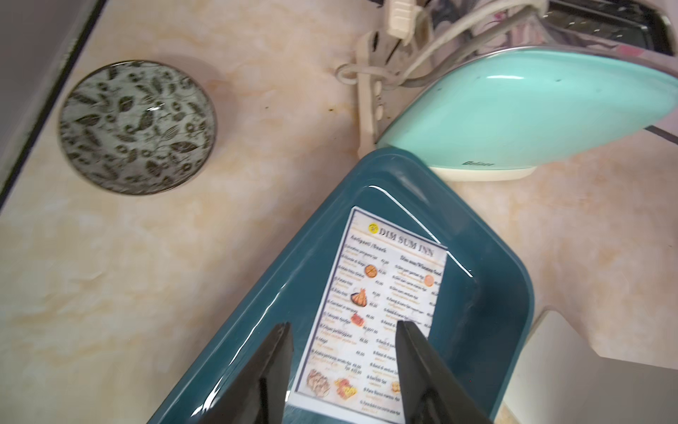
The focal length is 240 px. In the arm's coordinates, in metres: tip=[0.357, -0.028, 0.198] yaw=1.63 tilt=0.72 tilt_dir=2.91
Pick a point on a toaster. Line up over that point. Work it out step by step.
Toaster: pixel (531, 110)
Going straight down, the gripper lands at: (303, 287)
Error right in the picture ≈ 0.165 m
Error up in the picture ≈ 0.137 m
Picture right, in the arm's axes = (cos(yaw), sin(yaw)) = (cos(1.63), sin(1.63)) = (-0.059, 0.998)
Picture up, in the arm's axes = (-sin(yaw), cos(yaw)) = (-0.998, -0.059)
Move = error right × picture right + error up × picture up = 0.165 × (-0.059, 0.998) + 0.137 × (-0.998, -0.059) = (-0.146, 0.157) m
New position = tip + move = (0.357, -0.028) + (-0.146, 0.157) = (0.211, 0.129) m
Length of the move = √((-0.146)² + 0.157²) = 0.214 m
Lined up already (within 0.02 m)? 0.214 ≥ 0.02, so no
